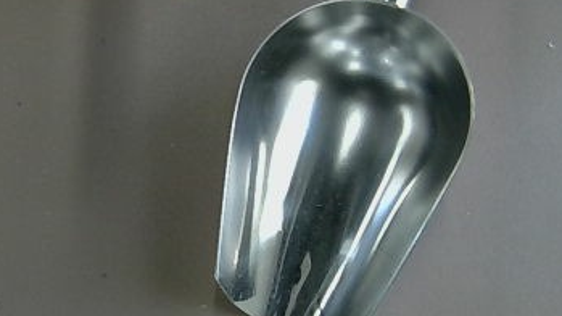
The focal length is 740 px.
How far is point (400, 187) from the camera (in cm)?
32.1
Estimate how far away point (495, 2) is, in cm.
35.2
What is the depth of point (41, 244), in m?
0.35
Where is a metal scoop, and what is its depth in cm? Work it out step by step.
Pixel: (351, 123)
Endpoints: (276, 30), (470, 95)
Size in the image = √((470 − 276)² + (95 − 30)²) = 205 px
Actual size ≈ 8.4 cm
Distance from the camera = focal length × actual size ÷ size in the image = 740 × 8.4 ÷ 205 = 30.3 cm
